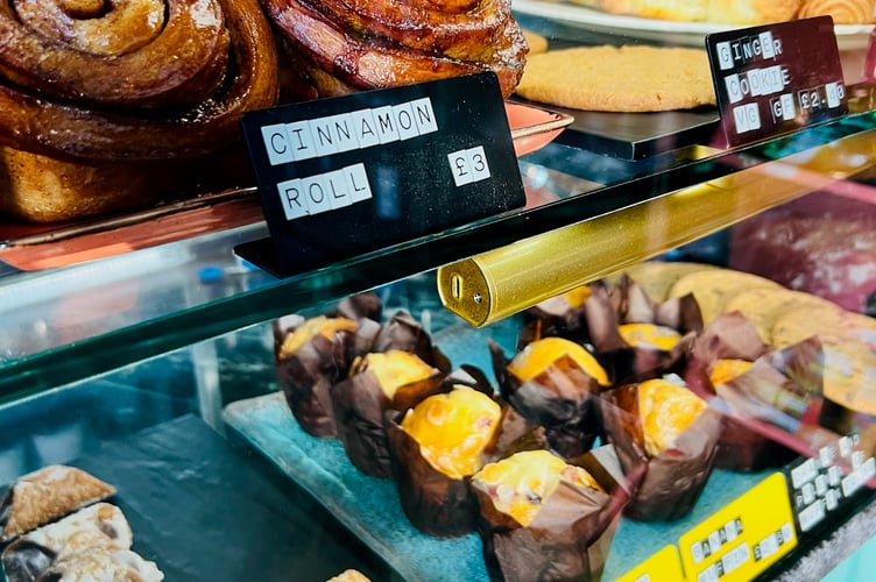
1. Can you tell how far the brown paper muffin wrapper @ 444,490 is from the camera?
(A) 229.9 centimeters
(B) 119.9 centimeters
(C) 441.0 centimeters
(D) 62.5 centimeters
D
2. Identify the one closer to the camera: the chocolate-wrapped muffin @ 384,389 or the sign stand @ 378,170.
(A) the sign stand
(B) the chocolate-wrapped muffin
A
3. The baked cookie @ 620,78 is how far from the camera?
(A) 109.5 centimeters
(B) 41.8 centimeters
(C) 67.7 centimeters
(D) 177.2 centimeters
C
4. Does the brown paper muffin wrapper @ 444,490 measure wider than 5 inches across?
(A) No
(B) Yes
A
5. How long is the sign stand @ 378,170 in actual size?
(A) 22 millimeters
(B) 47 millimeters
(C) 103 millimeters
C
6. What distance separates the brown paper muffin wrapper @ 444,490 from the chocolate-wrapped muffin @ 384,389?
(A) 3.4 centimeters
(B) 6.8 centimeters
B
